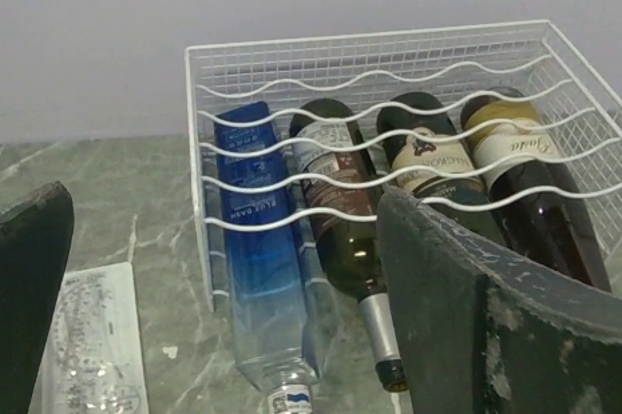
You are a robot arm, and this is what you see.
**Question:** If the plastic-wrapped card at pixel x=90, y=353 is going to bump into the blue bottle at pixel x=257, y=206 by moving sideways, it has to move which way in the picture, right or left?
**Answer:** right

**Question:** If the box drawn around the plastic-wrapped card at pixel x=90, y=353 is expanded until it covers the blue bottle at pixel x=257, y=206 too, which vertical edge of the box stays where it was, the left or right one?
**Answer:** left

